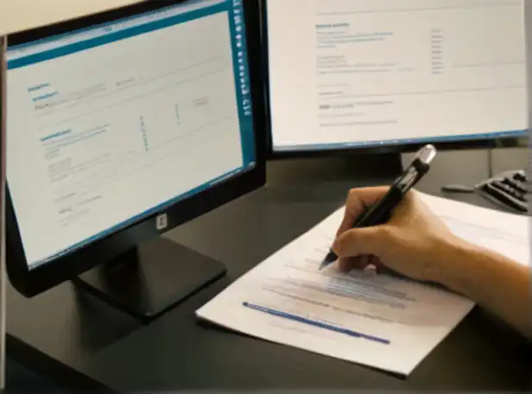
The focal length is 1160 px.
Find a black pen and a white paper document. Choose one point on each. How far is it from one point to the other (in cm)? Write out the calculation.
Black pen: pixel (392, 195), depth ≈ 108.1 cm
White paper document: pixel (357, 295), depth ≈ 103.6 cm
Difference in the image plane ≈ 9.6 cm
Depth difference = 108.1 - 103.6 = 4.5 cm
Total distance = √(difference in the image plane² + depth difference²) = √(9.6² + 4.5²) = 10.6 cm
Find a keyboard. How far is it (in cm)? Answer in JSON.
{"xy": [507, 190], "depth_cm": 121.1}
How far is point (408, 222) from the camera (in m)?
1.063
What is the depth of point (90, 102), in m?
0.980
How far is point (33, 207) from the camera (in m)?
0.960
